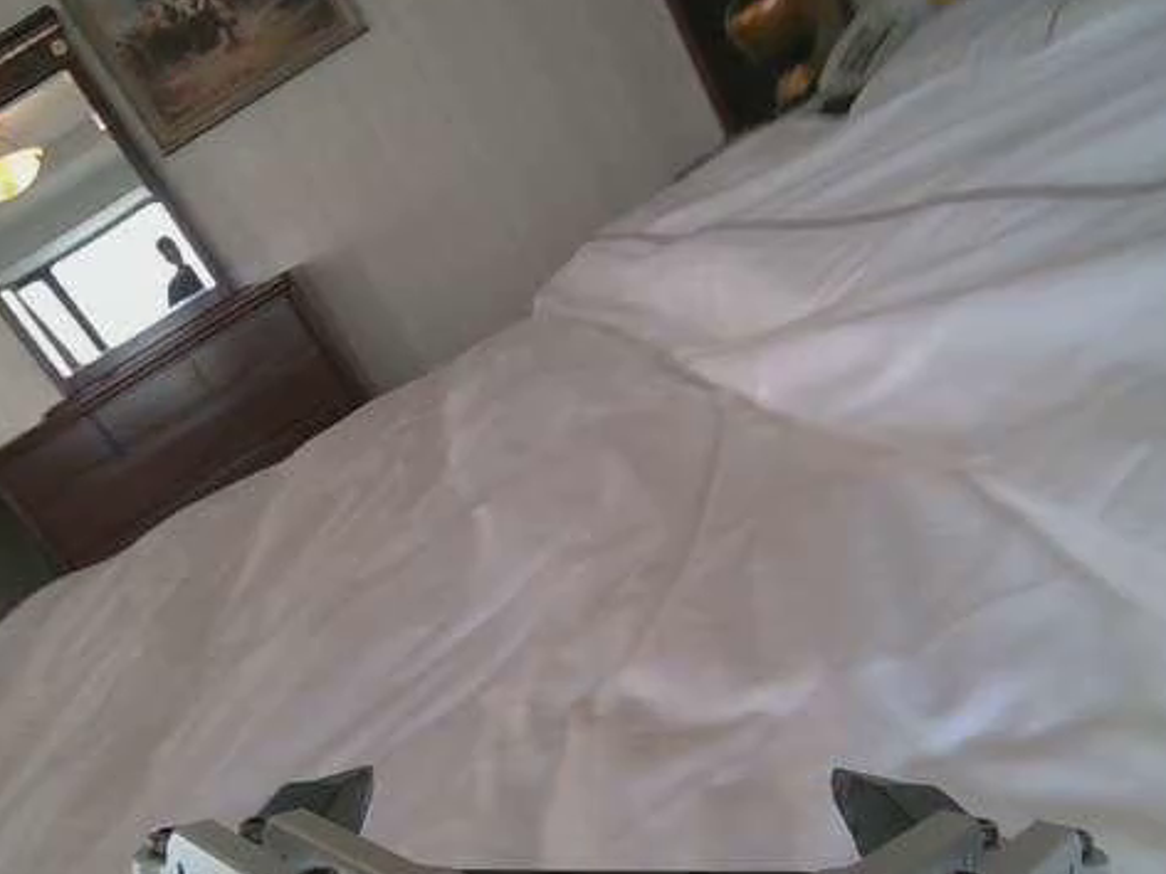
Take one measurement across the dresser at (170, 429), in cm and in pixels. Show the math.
Actual size ≈ 113.2 cm
Opposite edges: (24, 523), (323, 332)
Size in the image = √((323 − 24)² + (523 − 332)²) = 355 px
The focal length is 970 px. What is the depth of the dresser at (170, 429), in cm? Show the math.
Distance from the camera = focal length × actual size ÷ size in the image = 970 × 113.2 ÷ 355 = 309.3 cm
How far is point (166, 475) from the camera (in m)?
3.074
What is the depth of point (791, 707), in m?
0.409
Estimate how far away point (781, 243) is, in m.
0.793
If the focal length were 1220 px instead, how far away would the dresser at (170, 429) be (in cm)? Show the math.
Distance from the camera = focal length × actual size ÷ size in the image = 1220 × 113.2 ÷ 355 = 389.0 cm
